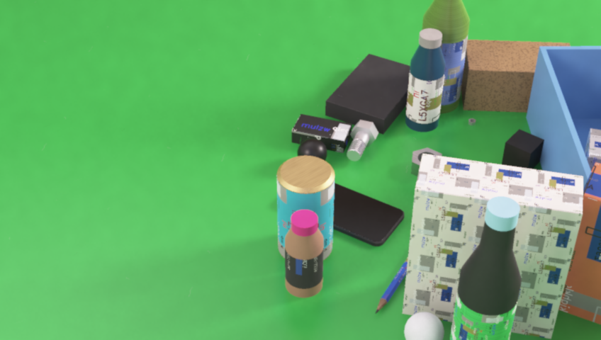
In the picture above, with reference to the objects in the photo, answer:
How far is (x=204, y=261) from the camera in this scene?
3.844 feet

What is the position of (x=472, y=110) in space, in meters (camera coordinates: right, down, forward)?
(0.248, -0.085, 1.408)

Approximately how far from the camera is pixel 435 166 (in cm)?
101.6

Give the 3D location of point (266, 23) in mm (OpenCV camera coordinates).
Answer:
(-55, -238, 1590)

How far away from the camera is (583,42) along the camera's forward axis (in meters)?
1.550

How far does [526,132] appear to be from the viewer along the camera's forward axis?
1.370 m

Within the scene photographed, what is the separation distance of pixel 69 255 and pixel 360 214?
0.361m

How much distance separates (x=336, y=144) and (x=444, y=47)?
19.7cm

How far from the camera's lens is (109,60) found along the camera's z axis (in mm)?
1506

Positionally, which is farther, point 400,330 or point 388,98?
point 388,98

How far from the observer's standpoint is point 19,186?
4.189ft

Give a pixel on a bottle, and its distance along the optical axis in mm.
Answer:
(304, 255), 1083 mm

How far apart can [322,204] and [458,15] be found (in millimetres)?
371

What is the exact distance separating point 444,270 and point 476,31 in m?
0.632

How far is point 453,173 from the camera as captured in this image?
1.007 metres

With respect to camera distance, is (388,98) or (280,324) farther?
(388,98)

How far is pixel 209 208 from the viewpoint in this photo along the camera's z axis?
4.084 ft
